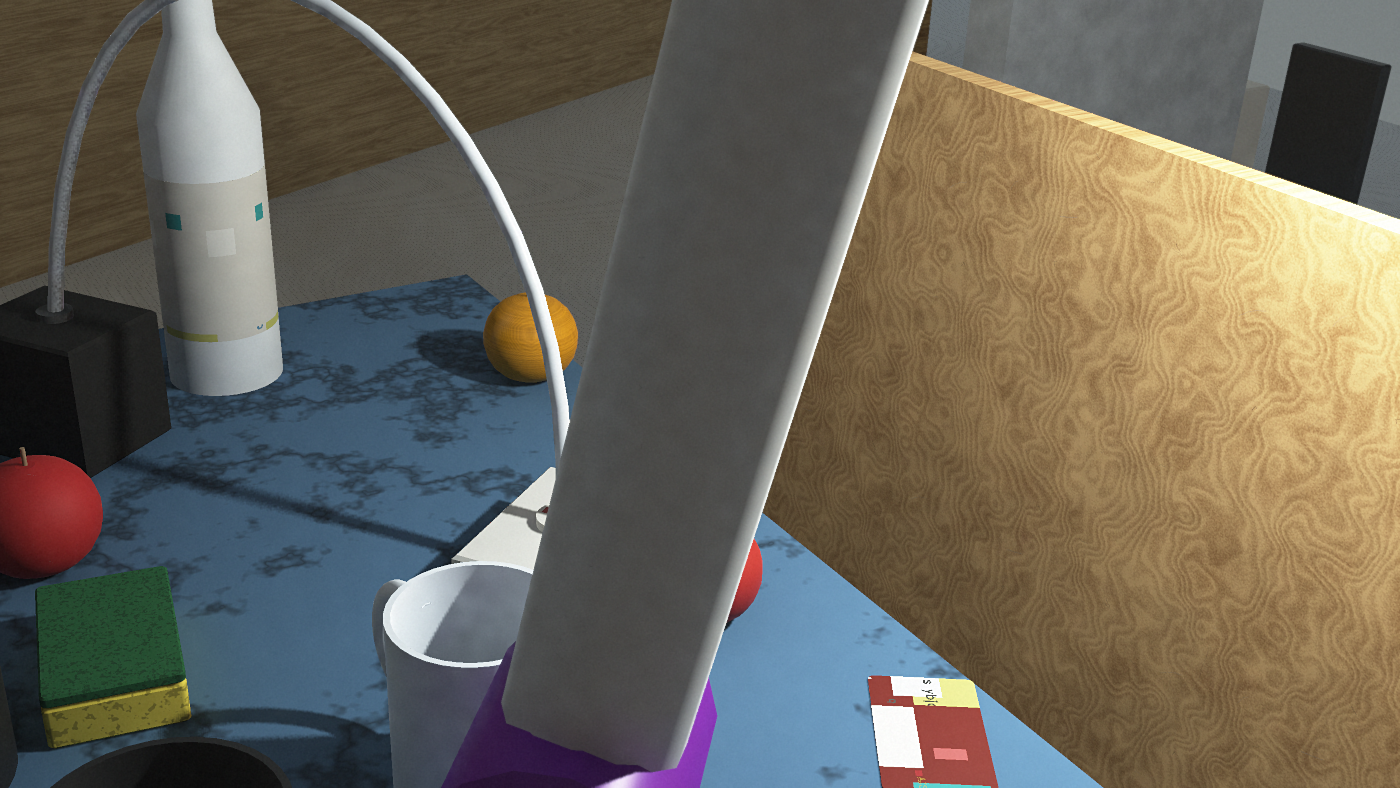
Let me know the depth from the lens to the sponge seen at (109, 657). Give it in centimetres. Approximately 69.3 cm.
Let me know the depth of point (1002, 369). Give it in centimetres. Approximately 101.6 cm.
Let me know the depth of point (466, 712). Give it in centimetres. Approximately 60.2 cm.
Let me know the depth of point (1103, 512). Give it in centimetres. Approximately 96.1 cm.
